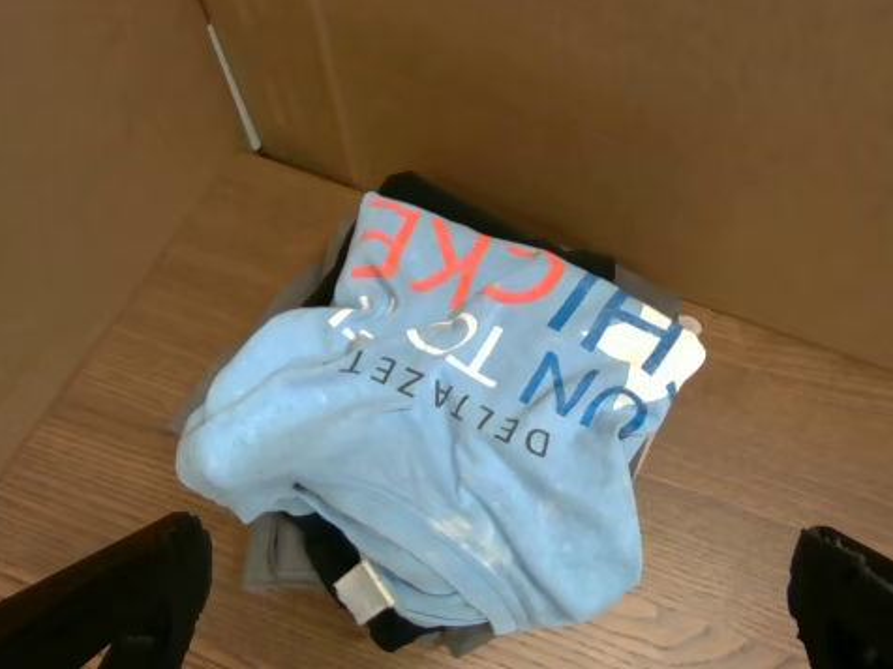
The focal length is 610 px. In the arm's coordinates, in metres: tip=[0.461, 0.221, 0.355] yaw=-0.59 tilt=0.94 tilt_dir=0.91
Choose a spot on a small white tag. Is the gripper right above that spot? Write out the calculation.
Small white tag: at (363, 593)
Spot straight below the gripper: (451, 616)
Gap right in the picture ≈ -0.047 m
Gap up in the picture ≈ 0.012 m
Picture right, in the arm's axes = (cos(yaw), sin(yaw)) = (cos(-0.59), sin(-0.59)) = (0.831, -0.556)
Picture up, in the arm's axes = (-sin(yaw), cos(yaw)) = (0.556, 0.831)
Move = gap right × picture right + gap up × picture up = -0.047 × (0.831, -0.556) + 0.012 × (0.556, 0.831) = (-0.032, 0.036) m
Target = tip + move = (0.461, 0.221) + (-0.032, 0.036) = (0.429, 0.257) m
Length of the move = √((-0.032)² + 0.036²) = 0.048 m
Lined up (within 0.02 m)? 0.048 ≥ 0.02, so no
